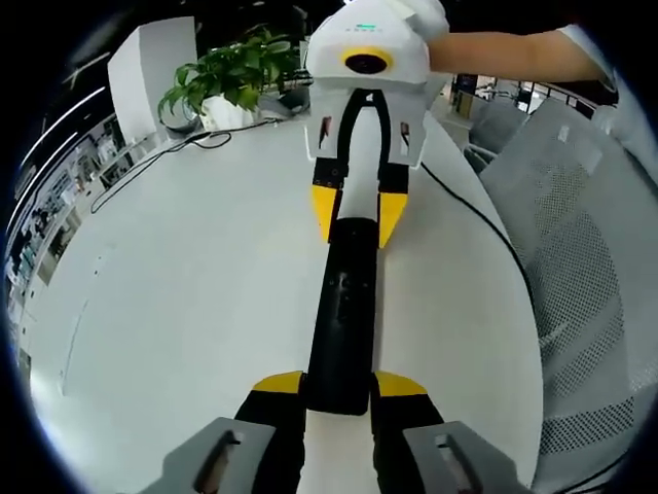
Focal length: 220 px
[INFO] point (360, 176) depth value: 0.273 meters.
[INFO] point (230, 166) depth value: 0.321 meters.
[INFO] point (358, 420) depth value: 0.112 meters.
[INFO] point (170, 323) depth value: 0.150 meters.
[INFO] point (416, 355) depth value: 0.137 meters.
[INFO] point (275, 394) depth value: 0.077 meters.
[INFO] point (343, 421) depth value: 0.112 meters.
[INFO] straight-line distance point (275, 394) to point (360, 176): 0.266 meters.
